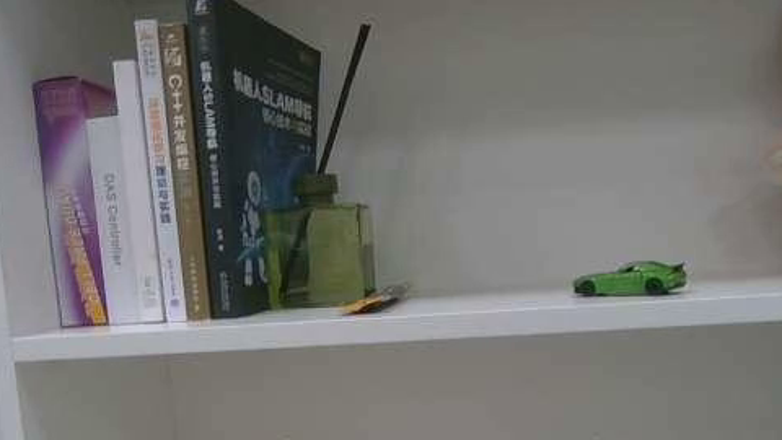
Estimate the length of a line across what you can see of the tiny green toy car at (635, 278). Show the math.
Physical span: about 7.8 cm
Edges: (577, 278), (686, 278)
Span in pixels = 686 - 577 = 109 px
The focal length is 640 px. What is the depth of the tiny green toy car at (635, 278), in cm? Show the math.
Distance from the camera = focal length * physical span / span in pixels = 640 * 7.8 / 109 = 45.8 cm
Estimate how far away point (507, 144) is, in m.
0.661
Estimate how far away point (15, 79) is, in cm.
50.1
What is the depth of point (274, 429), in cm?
71.7
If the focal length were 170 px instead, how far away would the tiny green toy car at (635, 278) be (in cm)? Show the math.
Distance from the camera = focal length * physical span / span in pixels = 170 * 7.8 / 109 = 12.2 cm
